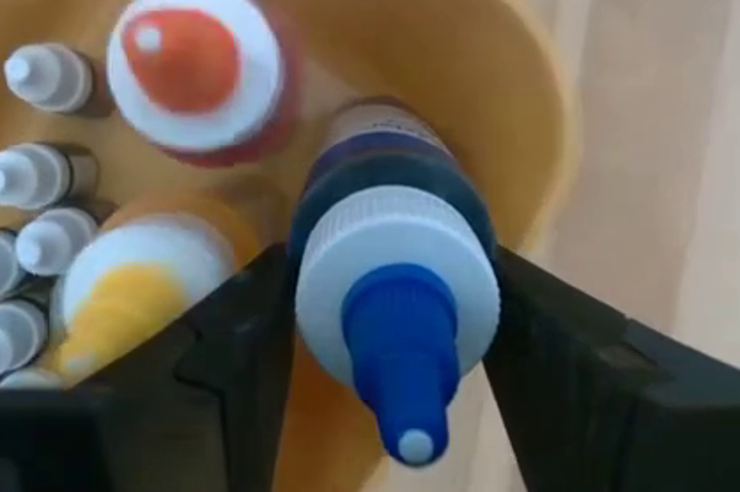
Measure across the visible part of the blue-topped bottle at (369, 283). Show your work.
Real size ≈ 2.7 cm
Edges: (297, 289), (495, 275)
Size in pixels = √((495 - 297)² + (289 - 275)²) = 198 px
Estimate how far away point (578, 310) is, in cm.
7.4
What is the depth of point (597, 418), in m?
0.063
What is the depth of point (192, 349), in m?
0.067
